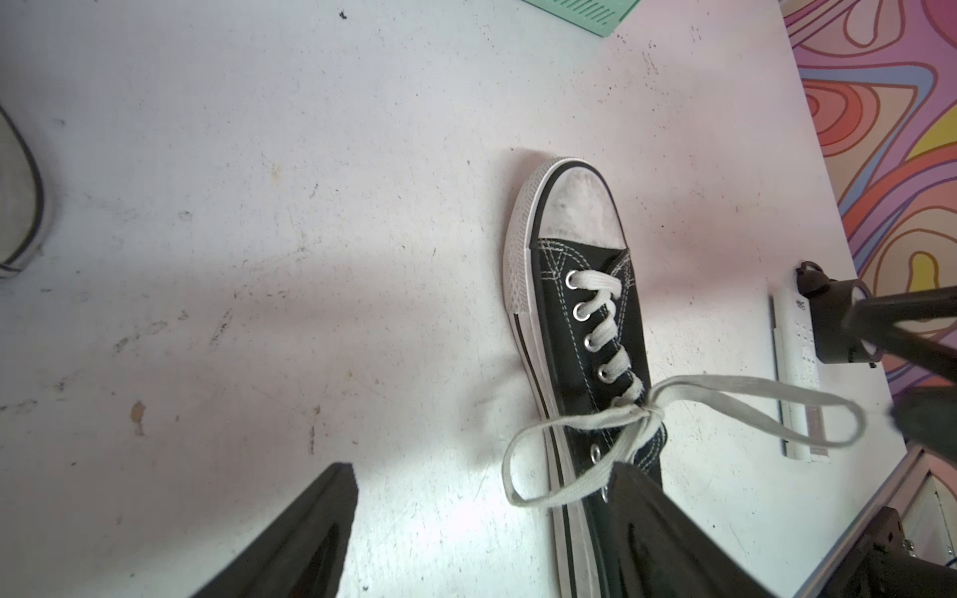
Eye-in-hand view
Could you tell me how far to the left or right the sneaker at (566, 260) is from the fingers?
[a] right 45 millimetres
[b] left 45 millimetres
[a]
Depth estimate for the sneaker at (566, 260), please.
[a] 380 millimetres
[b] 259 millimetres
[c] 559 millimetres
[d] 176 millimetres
[d]
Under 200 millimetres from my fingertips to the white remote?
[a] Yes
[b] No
[b]
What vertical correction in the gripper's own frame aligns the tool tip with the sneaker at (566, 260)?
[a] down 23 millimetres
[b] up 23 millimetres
[b]
